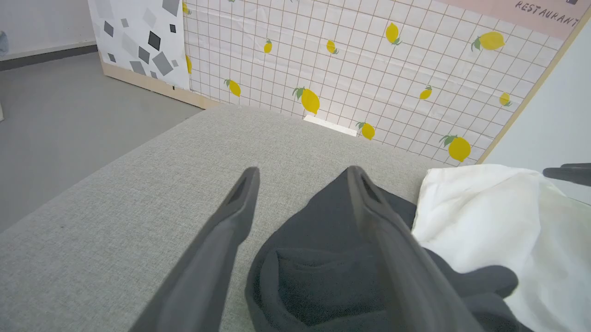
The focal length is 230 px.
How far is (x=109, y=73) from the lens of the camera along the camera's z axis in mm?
1198

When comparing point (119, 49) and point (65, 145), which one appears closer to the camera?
point (65, 145)

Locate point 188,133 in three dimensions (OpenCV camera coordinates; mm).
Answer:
(-155, -35, 335)

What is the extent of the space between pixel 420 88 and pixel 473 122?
8.62 inches

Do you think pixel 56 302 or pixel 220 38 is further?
pixel 220 38

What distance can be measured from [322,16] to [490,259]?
796 mm

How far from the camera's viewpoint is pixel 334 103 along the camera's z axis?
2.939 ft

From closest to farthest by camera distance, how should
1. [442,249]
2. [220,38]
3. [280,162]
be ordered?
1. [442,249]
2. [280,162]
3. [220,38]

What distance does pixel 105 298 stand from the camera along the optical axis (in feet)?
0.49

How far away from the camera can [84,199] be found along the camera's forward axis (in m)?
0.21

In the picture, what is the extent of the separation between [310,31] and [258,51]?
0.717 ft

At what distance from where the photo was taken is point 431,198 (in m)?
0.26

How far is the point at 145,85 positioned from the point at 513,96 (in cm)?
154.9

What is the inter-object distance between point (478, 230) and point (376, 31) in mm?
705

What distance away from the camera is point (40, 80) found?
3.634 feet

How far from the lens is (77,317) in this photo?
5.39 inches

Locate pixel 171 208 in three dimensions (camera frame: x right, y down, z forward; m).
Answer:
(-0.117, 0.049, 0.217)

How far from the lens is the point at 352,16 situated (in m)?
0.73

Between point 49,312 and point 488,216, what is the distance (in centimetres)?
37.8

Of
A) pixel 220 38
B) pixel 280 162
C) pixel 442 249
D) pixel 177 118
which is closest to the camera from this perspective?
pixel 442 249

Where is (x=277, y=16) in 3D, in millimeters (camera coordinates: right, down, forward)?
(-57, -497, 796)

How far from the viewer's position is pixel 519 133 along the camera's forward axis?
89.3 centimetres

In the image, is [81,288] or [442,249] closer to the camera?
[81,288]
